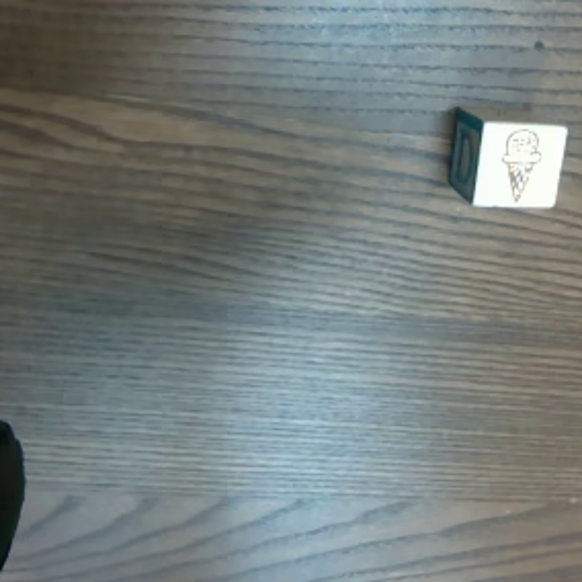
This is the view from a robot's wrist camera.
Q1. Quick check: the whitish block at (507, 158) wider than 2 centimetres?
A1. yes

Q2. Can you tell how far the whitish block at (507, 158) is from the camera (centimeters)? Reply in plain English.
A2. The whitish block at (507, 158) sits about 22.4 centimetres away.

